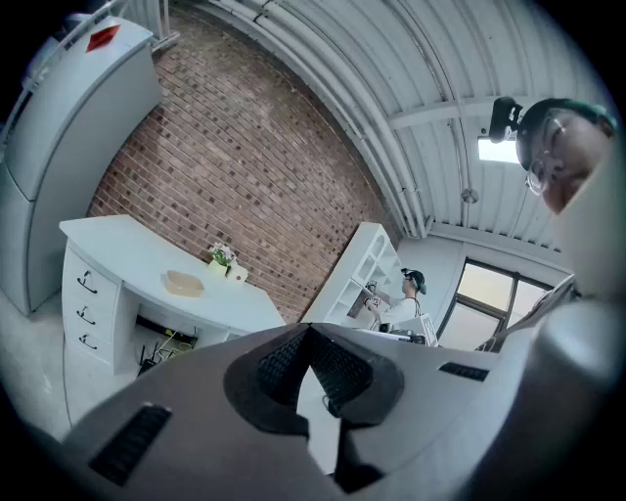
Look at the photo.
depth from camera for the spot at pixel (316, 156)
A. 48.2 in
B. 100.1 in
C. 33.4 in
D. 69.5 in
A.

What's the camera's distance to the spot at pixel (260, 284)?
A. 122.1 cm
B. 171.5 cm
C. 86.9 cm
A.

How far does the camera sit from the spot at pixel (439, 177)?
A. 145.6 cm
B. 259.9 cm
A.

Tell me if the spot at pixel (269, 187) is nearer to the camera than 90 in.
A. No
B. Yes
B.

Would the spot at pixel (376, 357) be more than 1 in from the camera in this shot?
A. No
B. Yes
B.

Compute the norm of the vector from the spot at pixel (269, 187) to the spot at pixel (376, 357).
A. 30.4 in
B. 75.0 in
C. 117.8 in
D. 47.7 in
D.

